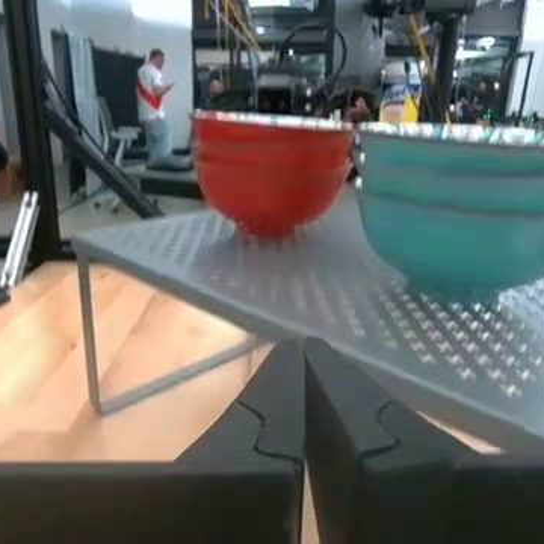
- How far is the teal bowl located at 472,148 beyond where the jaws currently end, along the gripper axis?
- Approximately 101 mm.
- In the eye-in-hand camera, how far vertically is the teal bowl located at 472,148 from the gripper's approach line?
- Up 35 mm.
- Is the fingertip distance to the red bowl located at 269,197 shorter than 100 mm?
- No.
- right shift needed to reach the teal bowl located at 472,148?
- Yes.
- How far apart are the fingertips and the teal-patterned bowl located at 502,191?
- Approximately 129 mm.
